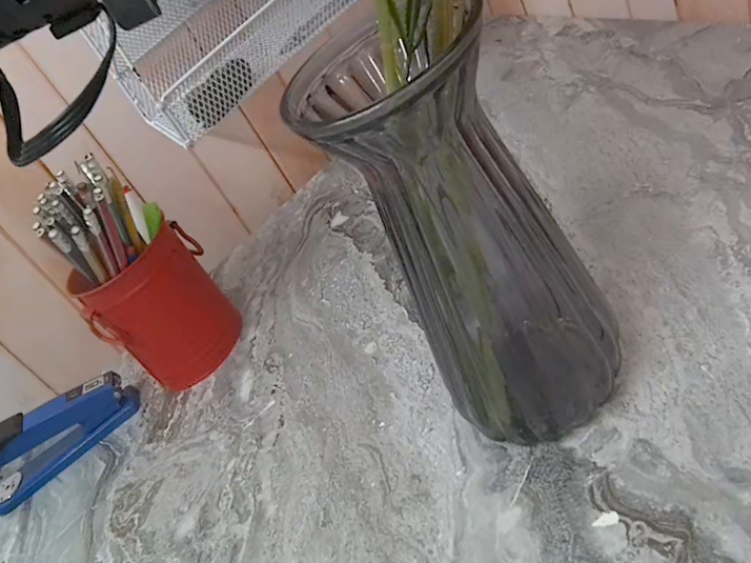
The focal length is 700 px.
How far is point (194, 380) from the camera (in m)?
0.602
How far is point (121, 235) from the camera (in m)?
0.533
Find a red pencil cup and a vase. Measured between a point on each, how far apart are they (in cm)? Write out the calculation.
Red pencil cup: at (162, 312), depth: about 56.5 cm
Vase: at (506, 295), depth: about 35.6 cm
Offset in the image plane: about 23.8 cm
Depth offset = 56.5 - 35.6 = 20.9 cm
Distance = sqrt(offset in the image plane^2 + depth offset^2) = sqrt(23.8^2 + 20.9^2) = 31.7 cm
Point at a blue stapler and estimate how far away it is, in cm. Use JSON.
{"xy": [15, 457], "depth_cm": 60.4}
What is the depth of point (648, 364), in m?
0.395
